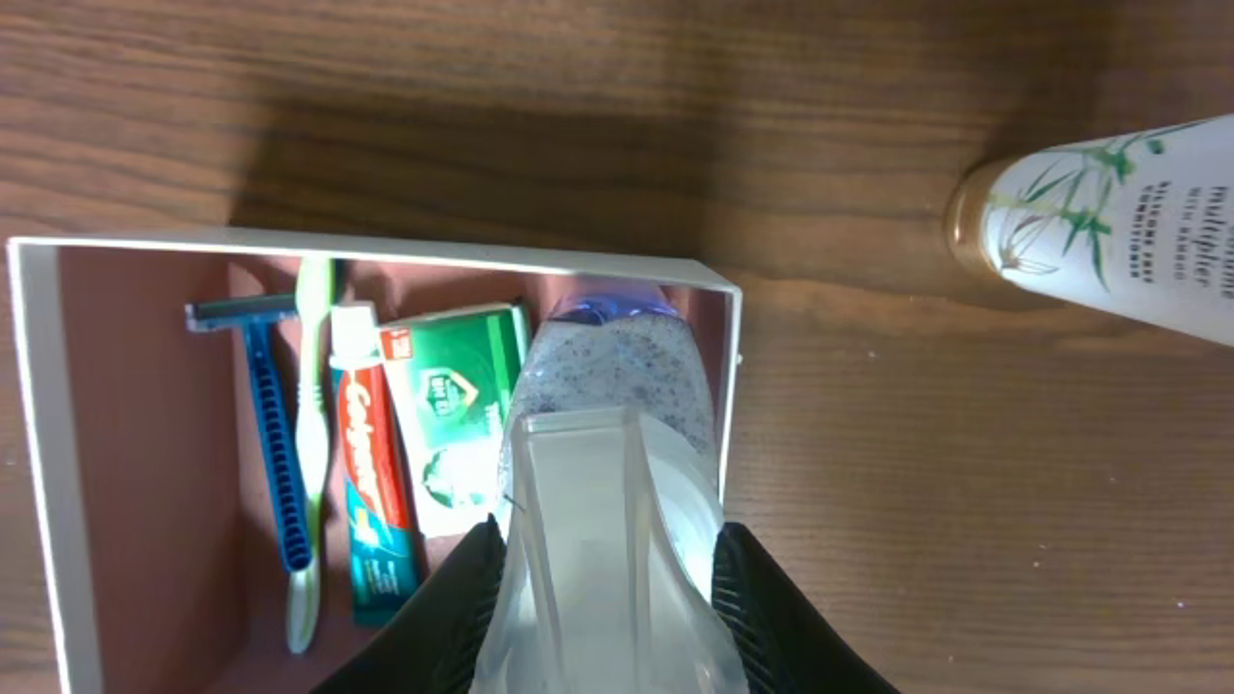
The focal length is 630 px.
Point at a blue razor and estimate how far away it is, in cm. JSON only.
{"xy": [251, 315], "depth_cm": 23.4}
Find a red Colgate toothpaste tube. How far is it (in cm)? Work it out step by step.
Position in the image: (382, 577)
Opposite edges: (345, 466), (399, 461)
Size in pixels = sqrt((399 - 345)^2 + (466 - 461)^2) = 54 px
True size ≈ 2.2 cm
Distance from the camera = focal length * true size / size in pixels = 630 * 2.2 / 54 = 25.7 cm
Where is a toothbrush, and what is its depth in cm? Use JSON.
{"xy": [315, 280], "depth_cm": 23.5}
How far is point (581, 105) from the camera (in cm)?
24.0
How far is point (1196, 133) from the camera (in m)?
0.152
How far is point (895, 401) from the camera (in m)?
0.263
